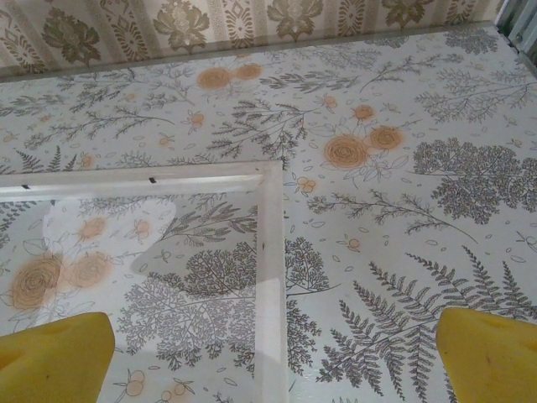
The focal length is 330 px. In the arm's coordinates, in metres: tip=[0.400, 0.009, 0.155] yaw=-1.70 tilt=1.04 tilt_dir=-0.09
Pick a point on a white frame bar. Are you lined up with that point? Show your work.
White frame bar: pixel (236, 176)
Spot straight below the gripper: (292, 380)
Error right in the image ≈ -0.042 m
Error up in the image ≈ 0.165 m
Image right, in the arm's axes = (cos(yaw), sin(yaw)) = (cos(-1.70), sin(-1.70)) = (-0.129, -0.992)
Image up, in the arm's axes = (-sin(yaw), cos(yaw)) = (0.992, -0.129)
Move = error right × image right + error up × image up = -0.042 × (-0.129, -0.992) + 0.165 × (0.992, -0.129) = (0.169, 0.020) m
Goal = tip + move = (0.400, 0.009) + (0.169, 0.020) = (0.569, 0.029) m
Distance to move = √(0.169² + 0.020²) = 0.170 m
Lined up (within 0.02 m)? 0.170 ≥ 0.02, so no
